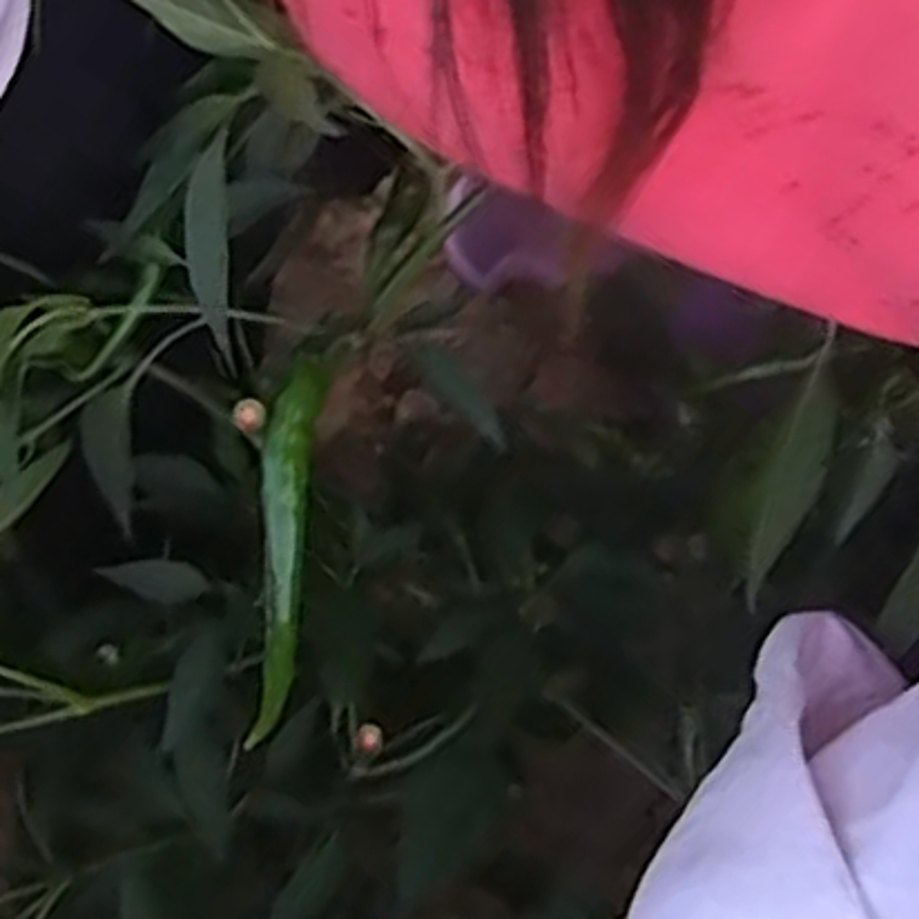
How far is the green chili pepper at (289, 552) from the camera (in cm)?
28.8
